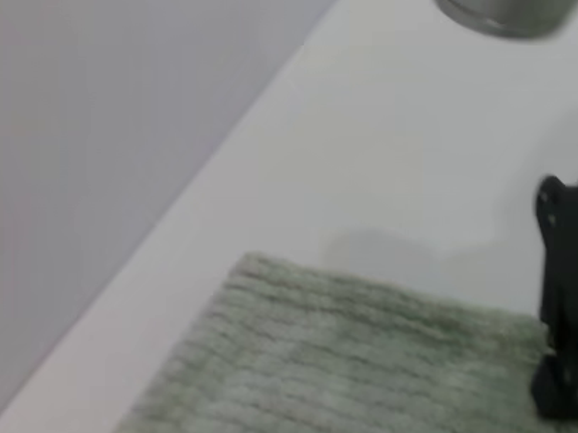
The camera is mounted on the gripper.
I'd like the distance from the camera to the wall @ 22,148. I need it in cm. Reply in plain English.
The camera sees the wall @ 22,148 at a depth of 38.2 cm.
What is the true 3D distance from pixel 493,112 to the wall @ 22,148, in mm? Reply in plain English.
Straight-line distance, pixel 493,112 to the wall @ 22,148: 235 mm.
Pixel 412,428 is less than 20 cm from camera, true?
no
